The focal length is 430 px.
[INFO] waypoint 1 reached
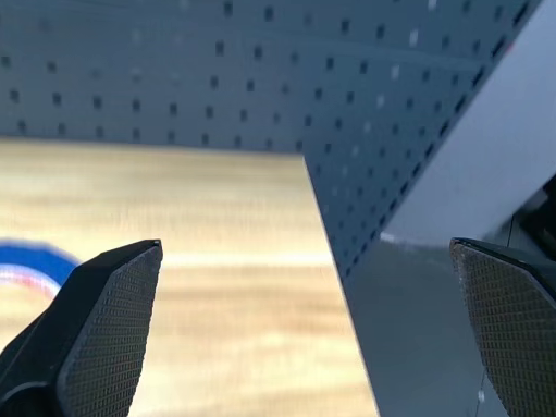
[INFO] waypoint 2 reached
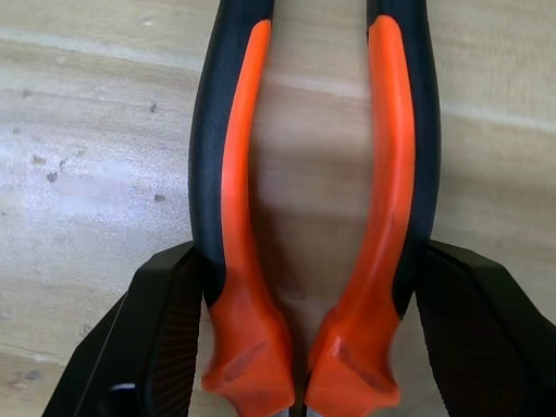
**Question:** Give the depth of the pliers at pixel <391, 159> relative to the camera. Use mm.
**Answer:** The camera sees the pliers at pixel <391, 159> at a depth of 92 millimetres.

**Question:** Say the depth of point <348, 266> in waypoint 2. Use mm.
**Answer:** The distance between the camera and point <348, 266> in waypoint 2 comes out to 108 millimetres.

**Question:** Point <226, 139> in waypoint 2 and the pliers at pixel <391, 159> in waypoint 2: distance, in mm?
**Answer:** Taking depth into account, point <226, 139> in waypoint 2 and the pliers at pixel <391, 159> in waypoint 2 are 35 millimetres apart.

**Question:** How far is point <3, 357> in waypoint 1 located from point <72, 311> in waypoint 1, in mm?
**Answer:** The distance of point <3, 357> in waypoint 1 from point <72, 311> in waypoint 1 is about 11 millimetres.

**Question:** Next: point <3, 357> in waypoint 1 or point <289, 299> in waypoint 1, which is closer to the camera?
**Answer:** When point <3, 357> in waypoint 1 and point <289, 299> in waypoint 1 are compared by distance to the camera, the closer is point <3, 357> in waypoint 1.

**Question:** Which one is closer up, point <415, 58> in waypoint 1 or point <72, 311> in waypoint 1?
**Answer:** Of the two, point <415, 58> in waypoint 1 and point <72, 311> in waypoint 1, the one nearest the camera is point <72, 311> in waypoint 1.

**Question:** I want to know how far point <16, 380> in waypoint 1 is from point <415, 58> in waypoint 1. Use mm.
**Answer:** The direct distance between point <16, 380> in waypoint 1 and point <415, 58> in waypoint 1 works out to 374 millimetres.

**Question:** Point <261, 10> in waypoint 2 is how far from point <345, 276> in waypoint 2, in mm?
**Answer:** The Euclidean distance from point <345, 276> in waypoint 2 to point <261, 10> in waypoint 2 measures 65 millimetres.

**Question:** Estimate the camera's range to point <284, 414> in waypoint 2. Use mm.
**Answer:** The image puts point <284, 414> in waypoint 2 at a depth of 92 millimetres.

